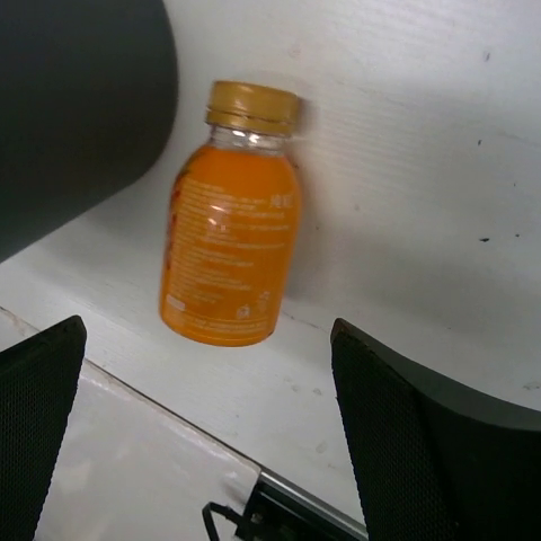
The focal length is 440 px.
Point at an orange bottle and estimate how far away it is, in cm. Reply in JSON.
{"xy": [231, 244], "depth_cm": 19.2}
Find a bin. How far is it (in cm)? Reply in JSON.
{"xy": [0, 147], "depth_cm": 14.7}
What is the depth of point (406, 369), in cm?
9.8
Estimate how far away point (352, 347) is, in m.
0.120
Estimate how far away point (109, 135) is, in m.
0.200
